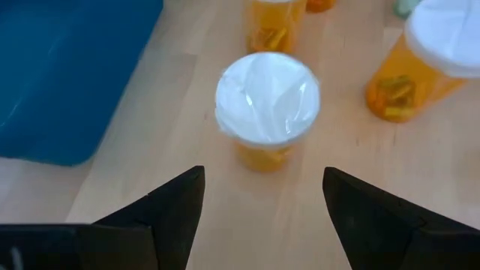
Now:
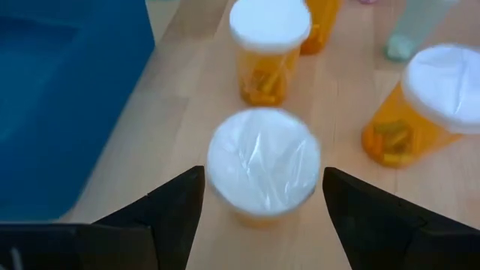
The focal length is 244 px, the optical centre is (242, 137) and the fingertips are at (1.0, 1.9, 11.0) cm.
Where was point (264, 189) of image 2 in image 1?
[266, 123]
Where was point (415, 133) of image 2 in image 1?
[417, 87]
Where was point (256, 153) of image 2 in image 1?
[259, 92]
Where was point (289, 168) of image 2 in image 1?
[290, 106]
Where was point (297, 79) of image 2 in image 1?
[303, 35]
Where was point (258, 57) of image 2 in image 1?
[264, 5]
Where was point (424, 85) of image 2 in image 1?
[425, 30]
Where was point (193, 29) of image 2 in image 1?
out of view
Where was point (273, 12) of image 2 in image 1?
out of view
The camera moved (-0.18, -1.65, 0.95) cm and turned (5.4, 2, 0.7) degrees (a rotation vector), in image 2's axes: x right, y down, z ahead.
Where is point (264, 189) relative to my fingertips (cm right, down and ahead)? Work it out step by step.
Match in image 1: (266, 123)
Lens distortion: small
Without the rotation = (266, 123) rotated by (-5.4, -2, -0.7) degrees = (257, 146)
Disparity in y = 146 - 189 = -43 px
Pixels from centre = 146 - 137 = 9 px
Depth = (focal length × move down - pixels from centre × move ahead) / disparity = (244 × (-1.65) - 9 × 0.95) / (-43) = (-402.6 - 8.55) / (-43) = -411.15 / (-43) = 9.6 cm
Right of the camera = (x - centre x) × depth / focal length = (264 - 242) × 9.6 / 244 = 0.9 cm
Down from the camera = (y - centre y) × depth / focal length = (189 - 137) × 9.6 / 244 = 2.0 cm
From the fingertips = (right, down, depth) - fingertips = (0.9, 2.0, 9.6) - (1.0, 1.9, 11.0) = (-0.1, 0.1, -1.4) cm
Between the fingers? yes
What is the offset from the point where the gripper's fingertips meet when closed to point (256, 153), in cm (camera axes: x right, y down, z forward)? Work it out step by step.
Match in image 1: (259, 92)
Lens distortion: small
Without the rotation = (259, 92) rotated by (-5.4, -2, -0.7) degrees = (250, 115)
Disparity in y = 115 - 153 = -38 px
Pixels from centre = 115 - 137 = -22 px
Depth = (focal length × move down - pixels from centre × move ahead) / disparity = (244 × (-1.65) - (-22) × 0.95) / (-38) = (-402.6 - (-20.9)) / (-38) = -381.7 / (-38) = 10.0 cm
Right of the camera = (x - centre x) × depth / focal length = (256 - 242) × 10.0 / 244 = 0.6 cm
Down from the camera = (y - centre y) × depth / focal length = (153 - 137) × 10.0 / 244 = 0.7 cm
From the fingertips = (right, down, depth) - fingertips = (0.6, 0.7, 10.0) - (1.0, 1.9, 11.0) = (-0.4, -1.2, -1.0) cm
Between the fingers? maybe
